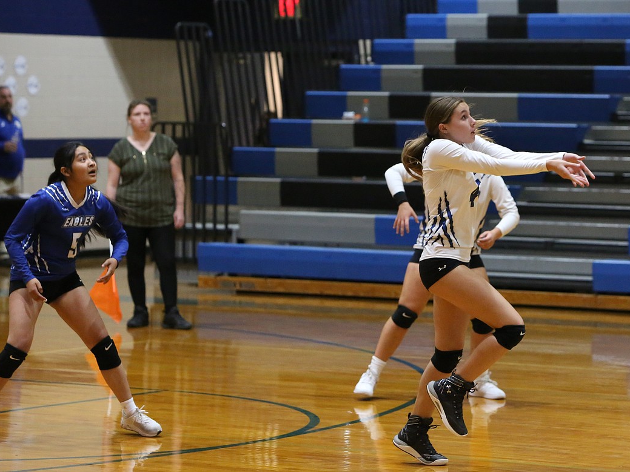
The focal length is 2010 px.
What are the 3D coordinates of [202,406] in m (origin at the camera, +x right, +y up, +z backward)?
(-0.55, -0.84, -9.81)

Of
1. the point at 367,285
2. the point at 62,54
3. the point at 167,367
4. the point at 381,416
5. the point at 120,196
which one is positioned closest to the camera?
the point at 381,416

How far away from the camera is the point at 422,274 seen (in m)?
7.87

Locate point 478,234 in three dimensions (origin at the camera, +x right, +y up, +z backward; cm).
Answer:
(80, 1, -983)

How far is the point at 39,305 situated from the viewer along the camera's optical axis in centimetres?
875

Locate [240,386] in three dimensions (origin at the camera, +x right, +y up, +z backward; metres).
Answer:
(-0.40, -0.81, -10.78)

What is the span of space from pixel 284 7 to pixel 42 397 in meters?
11.8

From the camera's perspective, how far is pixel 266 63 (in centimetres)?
2342

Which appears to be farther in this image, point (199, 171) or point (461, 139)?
point (199, 171)

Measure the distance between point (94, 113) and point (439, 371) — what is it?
1455 cm

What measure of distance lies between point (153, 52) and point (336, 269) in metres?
6.86

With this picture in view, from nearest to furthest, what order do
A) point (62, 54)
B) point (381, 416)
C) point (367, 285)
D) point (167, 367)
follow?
point (381, 416)
point (167, 367)
point (367, 285)
point (62, 54)

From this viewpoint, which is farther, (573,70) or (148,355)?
(573,70)

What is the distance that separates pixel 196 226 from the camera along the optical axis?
1965cm

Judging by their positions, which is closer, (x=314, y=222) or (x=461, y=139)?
(x=461, y=139)

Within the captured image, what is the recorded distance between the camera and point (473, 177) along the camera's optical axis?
26.2ft

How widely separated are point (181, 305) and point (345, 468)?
28.4ft

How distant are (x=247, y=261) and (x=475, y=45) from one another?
3971 mm

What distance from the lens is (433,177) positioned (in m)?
7.86

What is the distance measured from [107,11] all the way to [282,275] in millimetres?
5992

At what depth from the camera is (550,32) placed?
20276 mm

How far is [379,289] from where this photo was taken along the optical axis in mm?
16721

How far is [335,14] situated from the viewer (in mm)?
21669
